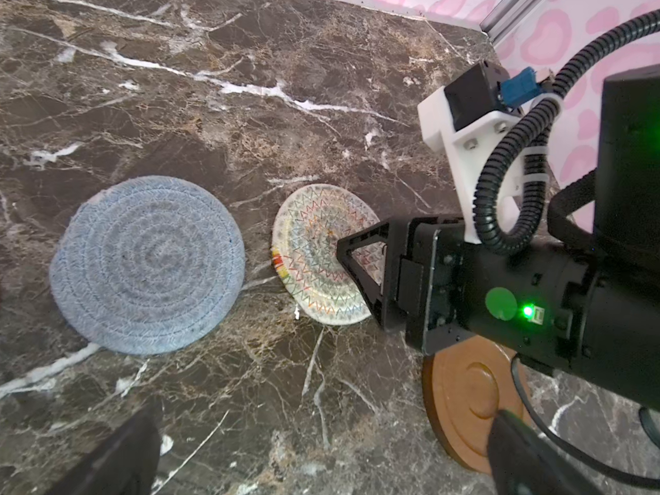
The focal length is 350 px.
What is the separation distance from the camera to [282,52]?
0.32 meters

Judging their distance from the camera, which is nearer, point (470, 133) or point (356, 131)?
point (470, 133)

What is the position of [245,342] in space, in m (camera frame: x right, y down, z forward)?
(-0.055, 0.058, 0.228)

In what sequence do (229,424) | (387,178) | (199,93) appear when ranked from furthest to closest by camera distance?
(387,178)
(199,93)
(229,424)

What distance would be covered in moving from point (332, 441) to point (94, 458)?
18.5cm

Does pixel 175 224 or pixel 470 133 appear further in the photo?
pixel 175 224

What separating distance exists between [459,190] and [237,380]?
0.17 meters

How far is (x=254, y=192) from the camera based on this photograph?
0.26 metres

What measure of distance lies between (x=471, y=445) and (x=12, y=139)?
36.8cm

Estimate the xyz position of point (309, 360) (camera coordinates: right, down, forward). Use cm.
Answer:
(-1.5, 7.3, 24.4)

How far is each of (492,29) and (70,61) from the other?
0.59 metres

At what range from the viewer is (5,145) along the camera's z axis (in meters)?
0.20

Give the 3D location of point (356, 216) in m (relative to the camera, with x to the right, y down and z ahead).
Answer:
(0.021, -0.025, 0.292)

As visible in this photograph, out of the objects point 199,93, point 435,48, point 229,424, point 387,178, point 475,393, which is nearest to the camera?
point 229,424

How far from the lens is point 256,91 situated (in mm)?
292

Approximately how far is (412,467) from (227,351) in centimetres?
15.5

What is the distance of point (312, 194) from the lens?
10.94 inches

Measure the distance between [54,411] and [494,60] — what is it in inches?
23.94

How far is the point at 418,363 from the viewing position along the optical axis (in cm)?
28.6

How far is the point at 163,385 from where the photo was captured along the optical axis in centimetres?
20.0

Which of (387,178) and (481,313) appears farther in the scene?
(387,178)

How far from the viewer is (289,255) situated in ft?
0.83

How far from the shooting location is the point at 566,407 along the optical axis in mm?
349
